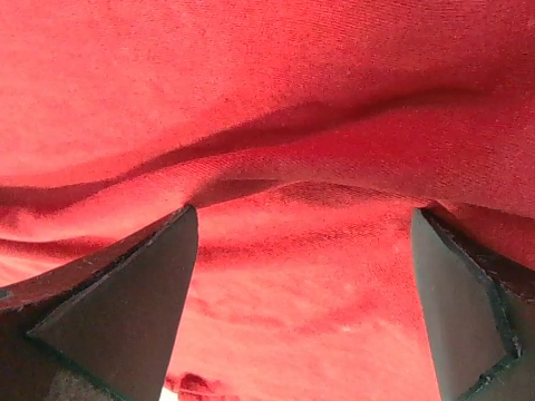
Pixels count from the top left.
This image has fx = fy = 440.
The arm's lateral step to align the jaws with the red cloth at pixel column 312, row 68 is 4 mm to the right.
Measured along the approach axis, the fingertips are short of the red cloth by 21 mm.
